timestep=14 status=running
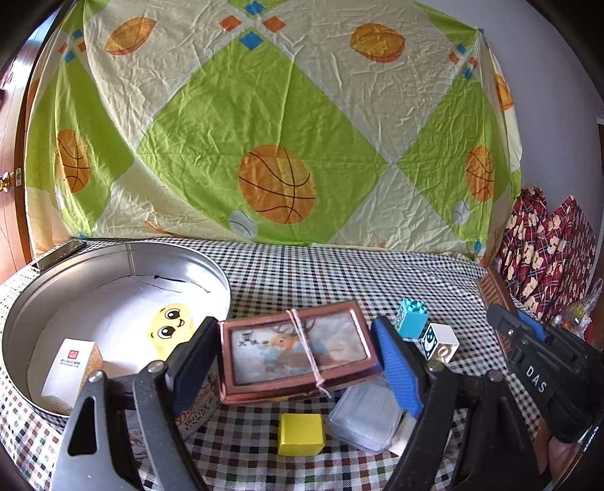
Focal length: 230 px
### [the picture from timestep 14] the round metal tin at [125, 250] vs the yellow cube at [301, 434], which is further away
round metal tin

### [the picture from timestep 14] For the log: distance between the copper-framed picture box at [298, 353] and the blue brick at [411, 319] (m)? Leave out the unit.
0.211

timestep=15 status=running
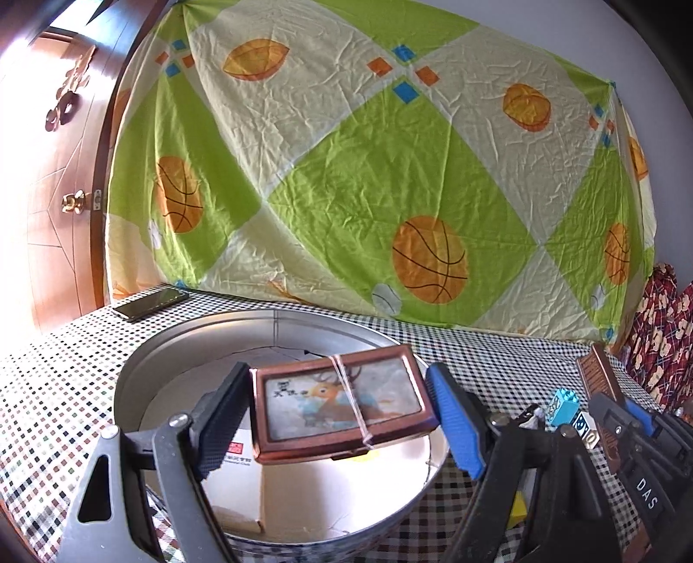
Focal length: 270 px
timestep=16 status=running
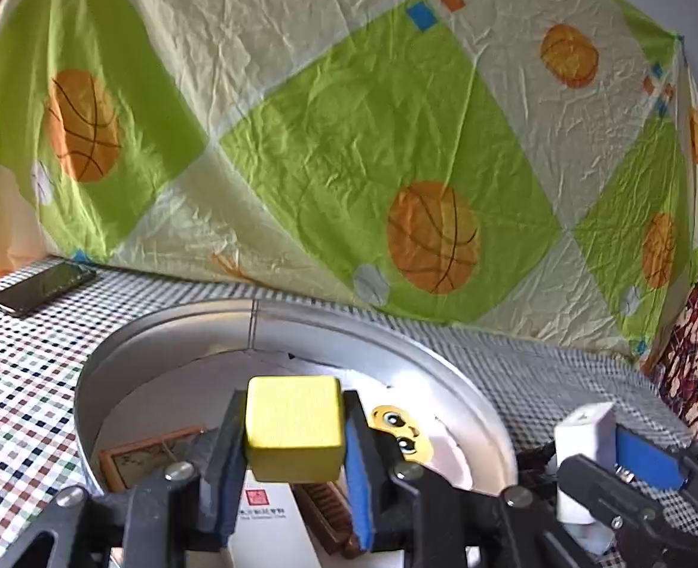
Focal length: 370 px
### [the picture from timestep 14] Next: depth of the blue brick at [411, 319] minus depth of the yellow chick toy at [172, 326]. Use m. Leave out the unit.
0.069

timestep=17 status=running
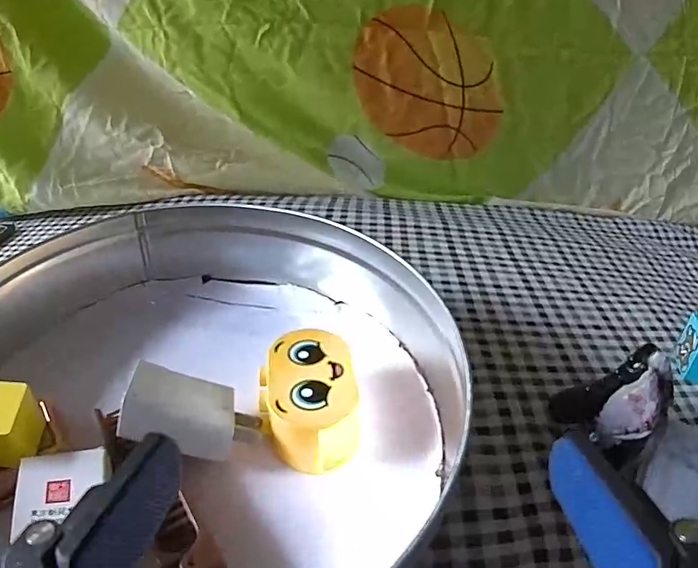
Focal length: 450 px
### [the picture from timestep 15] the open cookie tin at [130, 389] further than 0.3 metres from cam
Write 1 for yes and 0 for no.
0

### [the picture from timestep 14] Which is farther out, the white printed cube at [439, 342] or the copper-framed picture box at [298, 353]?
white printed cube

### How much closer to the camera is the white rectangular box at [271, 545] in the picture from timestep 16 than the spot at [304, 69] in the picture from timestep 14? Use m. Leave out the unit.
0.205

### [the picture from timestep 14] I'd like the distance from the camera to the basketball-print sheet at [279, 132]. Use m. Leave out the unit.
0.388

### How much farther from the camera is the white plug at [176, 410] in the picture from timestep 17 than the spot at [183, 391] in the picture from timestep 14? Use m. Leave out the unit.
0.098

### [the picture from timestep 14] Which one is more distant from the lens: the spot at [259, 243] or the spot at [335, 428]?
spot at [259, 243]

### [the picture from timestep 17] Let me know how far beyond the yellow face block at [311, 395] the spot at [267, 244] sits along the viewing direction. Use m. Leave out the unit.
0.099

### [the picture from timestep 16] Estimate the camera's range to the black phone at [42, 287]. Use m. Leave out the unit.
0.331

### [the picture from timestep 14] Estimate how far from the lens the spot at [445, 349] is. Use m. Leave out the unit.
0.210

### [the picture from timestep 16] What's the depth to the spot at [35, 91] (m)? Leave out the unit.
0.328

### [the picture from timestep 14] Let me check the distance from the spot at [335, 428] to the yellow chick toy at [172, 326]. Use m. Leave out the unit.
0.161

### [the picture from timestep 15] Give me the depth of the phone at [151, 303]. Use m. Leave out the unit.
0.406

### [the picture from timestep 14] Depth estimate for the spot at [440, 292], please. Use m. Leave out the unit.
0.382

